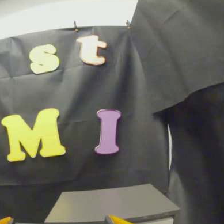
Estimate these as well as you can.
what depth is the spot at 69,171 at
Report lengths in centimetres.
approx. 95.9 centimetres
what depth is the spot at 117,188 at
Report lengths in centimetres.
approx. 73.0 centimetres
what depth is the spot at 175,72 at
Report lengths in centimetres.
approx. 79.3 centimetres
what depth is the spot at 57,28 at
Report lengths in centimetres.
approx. 119.8 centimetres
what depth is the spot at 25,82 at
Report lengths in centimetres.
approx. 103.8 centimetres
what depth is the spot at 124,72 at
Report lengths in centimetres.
approx. 112.9 centimetres
